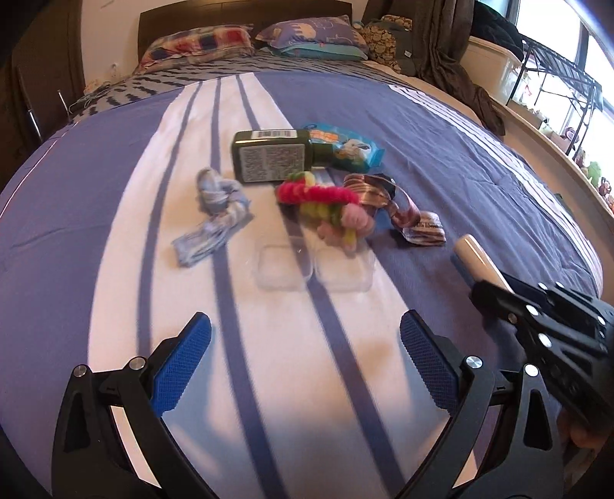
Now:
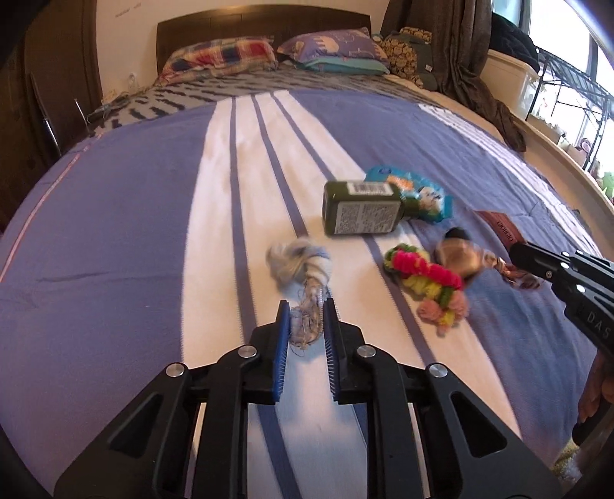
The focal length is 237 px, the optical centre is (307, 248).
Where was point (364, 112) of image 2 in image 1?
[322, 88]
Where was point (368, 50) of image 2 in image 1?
[346, 36]
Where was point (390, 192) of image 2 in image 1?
[295, 136]
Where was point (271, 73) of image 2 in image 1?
[246, 59]
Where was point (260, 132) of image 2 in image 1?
[213, 108]
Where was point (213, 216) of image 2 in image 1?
[148, 176]
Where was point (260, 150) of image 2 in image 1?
[206, 121]
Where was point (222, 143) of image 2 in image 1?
[176, 119]
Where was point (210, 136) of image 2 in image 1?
[168, 114]
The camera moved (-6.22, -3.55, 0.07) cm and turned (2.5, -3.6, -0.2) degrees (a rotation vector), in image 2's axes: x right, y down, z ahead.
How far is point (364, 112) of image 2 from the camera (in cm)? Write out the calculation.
In image 1: (322, 88)
Lens distortion: too large to triangulate
Estimated depth ≈ 45.3 cm
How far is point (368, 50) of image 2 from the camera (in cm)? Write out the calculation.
In image 1: (346, 36)
Lens distortion: too large to triangulate
Estimated depth ≈ 101.6 cm
